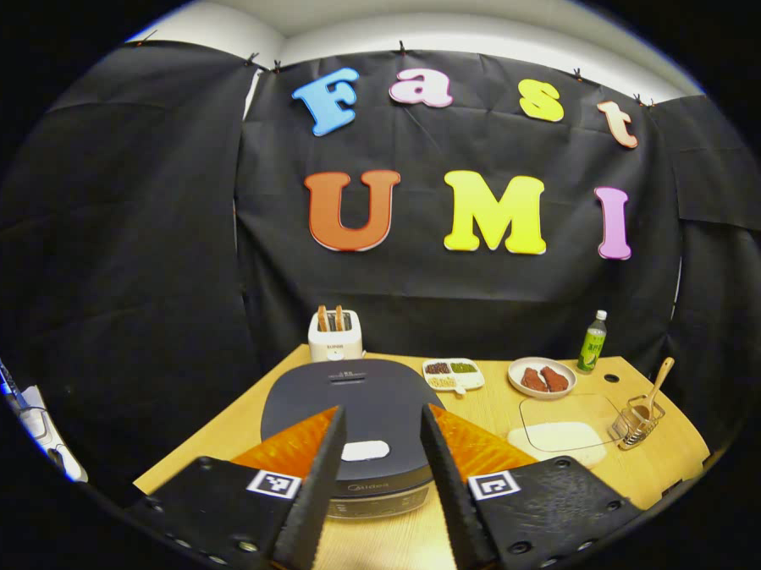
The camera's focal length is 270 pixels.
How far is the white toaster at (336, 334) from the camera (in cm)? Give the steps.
Actual span ≈ 12.6 cm
Opposite edges: (308, 337), (362, 333)
Apparent span = √((362 − 308)² + (337 − 333)²) = 54 px
Depth = focal length × actual span ÷ apparent span = 270 × 12.6 ÷ 54 = 63.0 cm
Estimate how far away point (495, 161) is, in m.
0.793
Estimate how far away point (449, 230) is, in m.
0.864
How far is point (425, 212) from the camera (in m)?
0.858
